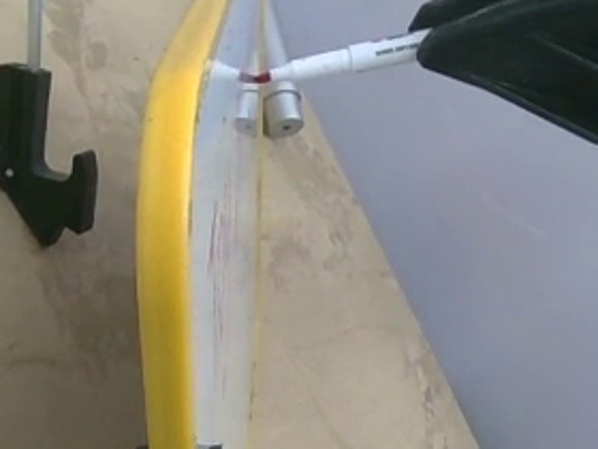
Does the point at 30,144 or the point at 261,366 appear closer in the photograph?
the point at 30,144

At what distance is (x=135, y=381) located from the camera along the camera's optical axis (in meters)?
0.333

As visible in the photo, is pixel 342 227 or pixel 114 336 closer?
pixel 114 336

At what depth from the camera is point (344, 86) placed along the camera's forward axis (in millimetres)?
710

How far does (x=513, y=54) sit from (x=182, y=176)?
237mm

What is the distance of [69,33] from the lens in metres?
0.422

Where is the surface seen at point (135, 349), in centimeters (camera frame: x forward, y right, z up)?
(34.4, -6.9, -5.2)

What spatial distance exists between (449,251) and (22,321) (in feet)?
1.491

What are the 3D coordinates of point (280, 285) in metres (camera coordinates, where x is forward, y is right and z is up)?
(0.490, -0.011, -0.036)

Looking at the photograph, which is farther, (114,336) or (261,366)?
(261,366)

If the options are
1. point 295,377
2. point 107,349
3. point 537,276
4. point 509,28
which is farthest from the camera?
point 537,276

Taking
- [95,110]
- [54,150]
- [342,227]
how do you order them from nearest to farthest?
[54,150]
[95,110]
[342,227]

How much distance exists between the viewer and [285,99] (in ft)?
1.854

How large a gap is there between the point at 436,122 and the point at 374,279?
147 millimetres

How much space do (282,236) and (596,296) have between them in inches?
10.94

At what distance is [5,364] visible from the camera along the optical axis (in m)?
0.279

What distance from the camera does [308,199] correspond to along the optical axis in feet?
1.911

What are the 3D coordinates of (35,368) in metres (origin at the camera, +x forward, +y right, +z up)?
(0.289, -0.095, -0.051)

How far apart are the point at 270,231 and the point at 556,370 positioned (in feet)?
0.970

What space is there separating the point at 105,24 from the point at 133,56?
0.022 meters

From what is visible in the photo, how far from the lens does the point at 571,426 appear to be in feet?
2.200

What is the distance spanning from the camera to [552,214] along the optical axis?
0.664 metres

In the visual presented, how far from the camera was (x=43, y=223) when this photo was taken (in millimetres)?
321
